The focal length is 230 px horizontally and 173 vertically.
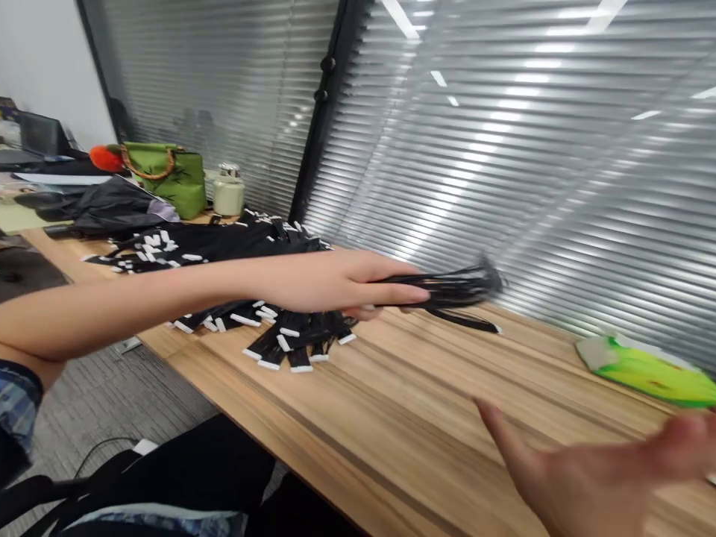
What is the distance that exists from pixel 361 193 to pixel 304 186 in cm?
315.7

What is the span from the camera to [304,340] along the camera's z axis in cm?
37.2

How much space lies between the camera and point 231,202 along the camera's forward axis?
698 mm

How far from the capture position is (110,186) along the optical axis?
40.3 centimetres

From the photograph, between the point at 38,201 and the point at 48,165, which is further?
the point at 48,165

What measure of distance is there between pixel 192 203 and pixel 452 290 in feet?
2.40

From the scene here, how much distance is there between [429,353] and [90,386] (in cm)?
117.1

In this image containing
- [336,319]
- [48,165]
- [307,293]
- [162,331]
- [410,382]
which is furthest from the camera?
[48,165]

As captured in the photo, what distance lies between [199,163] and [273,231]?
34.0 cm

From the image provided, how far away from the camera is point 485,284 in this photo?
22.5cm

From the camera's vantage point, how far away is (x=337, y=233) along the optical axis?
3.05 m

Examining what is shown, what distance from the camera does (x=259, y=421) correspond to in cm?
25.5

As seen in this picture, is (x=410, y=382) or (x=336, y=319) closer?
(x=410, y=382)

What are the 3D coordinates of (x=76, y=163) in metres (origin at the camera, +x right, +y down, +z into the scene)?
(-1.112, -0.568, 0.672)

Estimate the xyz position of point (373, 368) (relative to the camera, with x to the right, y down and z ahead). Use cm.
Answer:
(2.0, 20.5, 38.5)

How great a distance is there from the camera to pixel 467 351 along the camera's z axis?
1.653ft

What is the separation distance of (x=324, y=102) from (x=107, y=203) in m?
0.59

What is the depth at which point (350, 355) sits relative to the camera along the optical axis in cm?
39.0

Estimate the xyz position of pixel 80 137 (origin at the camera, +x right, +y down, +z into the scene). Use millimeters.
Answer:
(-1431, -926, 882)

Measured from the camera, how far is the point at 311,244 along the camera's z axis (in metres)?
0.58

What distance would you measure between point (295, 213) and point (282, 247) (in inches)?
12.42

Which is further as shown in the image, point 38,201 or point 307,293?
point 38,201

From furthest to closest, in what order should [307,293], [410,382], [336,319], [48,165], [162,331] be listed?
[48,165] > [336,319] > [410,382] > [162,331] > [307,293]
